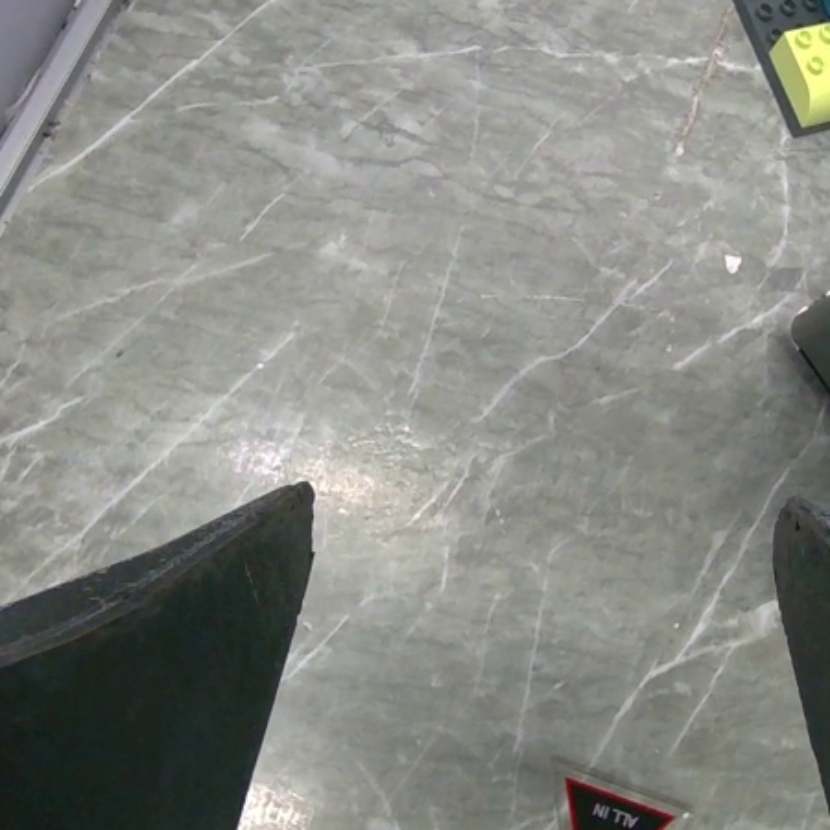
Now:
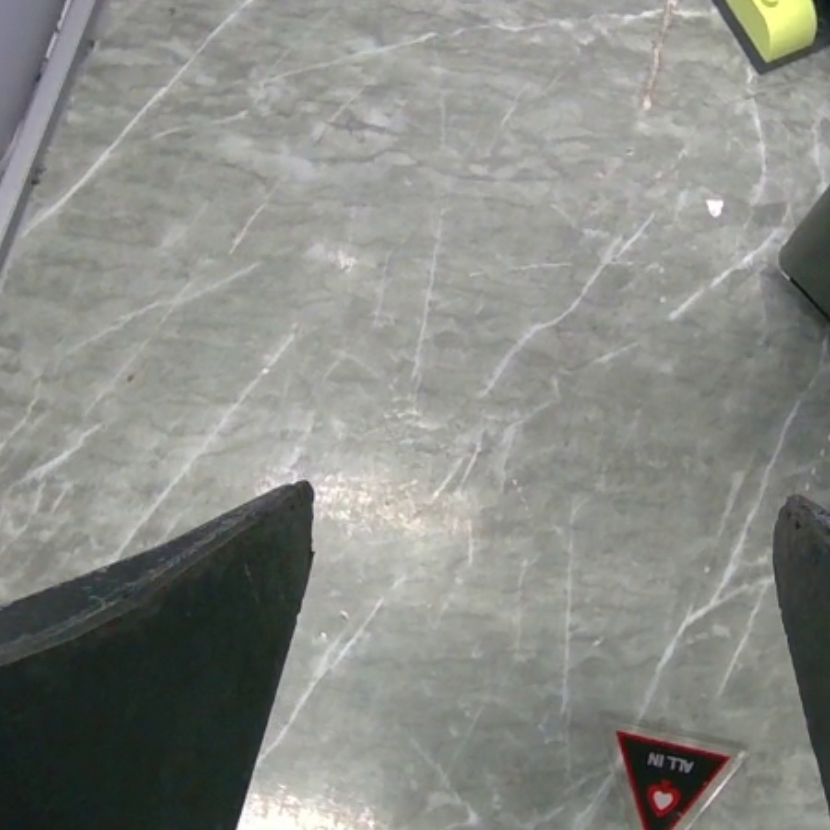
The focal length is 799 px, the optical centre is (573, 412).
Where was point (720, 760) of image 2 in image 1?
[664, 819]
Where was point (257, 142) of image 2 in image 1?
[284, 130]
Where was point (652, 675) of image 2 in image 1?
[608, 725]
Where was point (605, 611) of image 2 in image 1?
[571, 655]
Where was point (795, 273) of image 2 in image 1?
[805, 344]
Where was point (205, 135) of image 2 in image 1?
[232, 115]
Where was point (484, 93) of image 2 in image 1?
[520, 114]
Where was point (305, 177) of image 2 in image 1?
[328, 174]
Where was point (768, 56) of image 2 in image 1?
[805, 121]
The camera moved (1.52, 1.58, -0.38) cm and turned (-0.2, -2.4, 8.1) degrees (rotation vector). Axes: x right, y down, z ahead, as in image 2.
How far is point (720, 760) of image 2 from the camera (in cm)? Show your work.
In image 1: (664, 819)
Lens distortion: small
With the camera's turn undone = (664, 819) rotated by (0.2, 2.4, -8.1) degrees = (755, 799)
Shift in y = 799 − 760 = 39 px
Pixels from centre = 799 − 412 = 387 px
Depth = (focal length × move down − pixels from centre × move ahead) / shift = (799 × 1.58 − 387 × (-0.38)) / 39 = (1262.42 − (-147.06)) / 39 = 1409.48 / 39 = 36.1 cm
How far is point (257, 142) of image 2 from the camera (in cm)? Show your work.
In image 1: (284, 130)
Lens distortion: small
With the camera's turn undone = (284, 130) rotated by (0.2, 2.4, -8.1) degrees = (285, 172)
Shift in y = 172 − 142 = 30 px
Pixels from centre = 172 − 412 = -240 px
Depth = (focal length × move down − pixels from centre × move ahead) / shift = (799 × 1.58 − (-240) × (-0.38)) / 30 = (1262.42 − 91.2) / 30 = 1171.22 / 30 = 39.0 cm
